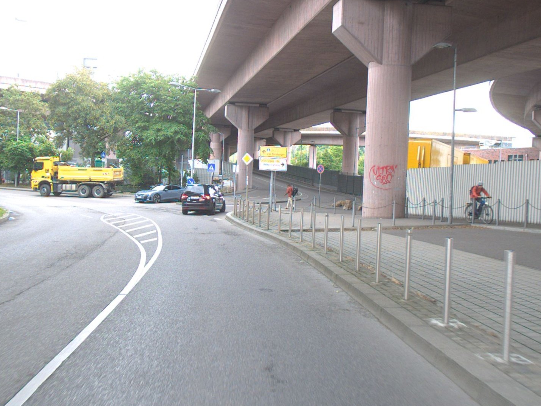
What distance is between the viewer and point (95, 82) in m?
62.4

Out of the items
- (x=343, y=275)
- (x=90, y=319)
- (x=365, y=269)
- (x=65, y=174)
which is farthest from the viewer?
(x=65, y=174)

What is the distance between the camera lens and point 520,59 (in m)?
43.0

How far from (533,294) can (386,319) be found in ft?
9.20

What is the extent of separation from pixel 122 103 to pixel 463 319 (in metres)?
58.7

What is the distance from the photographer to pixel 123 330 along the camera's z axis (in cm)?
669

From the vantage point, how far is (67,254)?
14.1 m

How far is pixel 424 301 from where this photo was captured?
8.12 meters

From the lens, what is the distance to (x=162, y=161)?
60.8m

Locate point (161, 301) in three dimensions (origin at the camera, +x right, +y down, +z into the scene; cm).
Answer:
(-150, 130, 843)

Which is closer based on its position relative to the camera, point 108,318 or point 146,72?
point 108,318

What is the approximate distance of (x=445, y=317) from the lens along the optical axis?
716cm

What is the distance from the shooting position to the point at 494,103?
80.8 metres

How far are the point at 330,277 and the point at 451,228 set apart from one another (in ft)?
40.6

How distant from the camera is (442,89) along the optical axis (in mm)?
57638

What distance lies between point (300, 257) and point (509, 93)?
212ft

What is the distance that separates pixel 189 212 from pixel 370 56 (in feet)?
46.2

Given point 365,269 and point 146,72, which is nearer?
point 365,269

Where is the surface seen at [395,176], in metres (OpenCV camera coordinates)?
(5.71, -1.14, 28.31)

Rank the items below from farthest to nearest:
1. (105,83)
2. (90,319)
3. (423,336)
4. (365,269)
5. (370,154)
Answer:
(105,83), (370,154), (365,269), (90,319), (423,336)

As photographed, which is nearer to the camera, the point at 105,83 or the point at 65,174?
the point at 65,174

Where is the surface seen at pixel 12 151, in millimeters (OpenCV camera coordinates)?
(-28217, -5332, 65492)

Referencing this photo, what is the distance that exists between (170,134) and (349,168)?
27.3 metres
